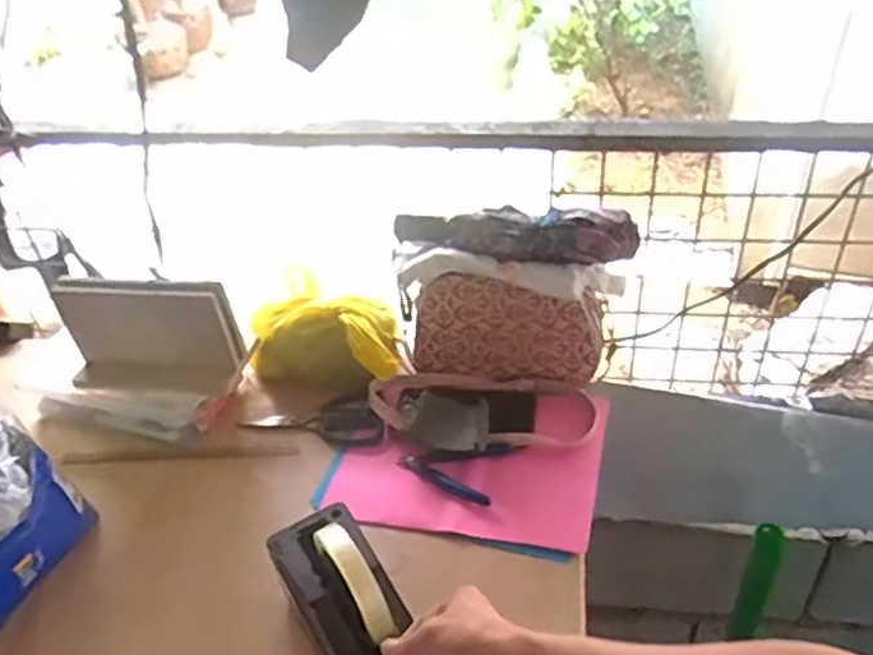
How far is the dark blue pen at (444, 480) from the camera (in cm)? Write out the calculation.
Edge pixels: (406, 456), (489, 506)
Actual span across the view ≈ 10.2 cm
Span in pixels = √((489 − 406)² + (506 − 456)²) = 97 px
Focal length ≈ 760 px
Depth = focal length × actual span / span in pixels = 760 × 10.2 / 97 = 79.9 cm
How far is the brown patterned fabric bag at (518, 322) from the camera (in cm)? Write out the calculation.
Edge pixels: (416, 320), (603, 341)
Actual span across the view ≈ 22.3 cm
Span in pixels = √((603 − 416)² + (341 − 320)²) = 188 px
Depth = focal length × actual span / span in pixels = 760 × 22.3 / 188 = 90.1 cm
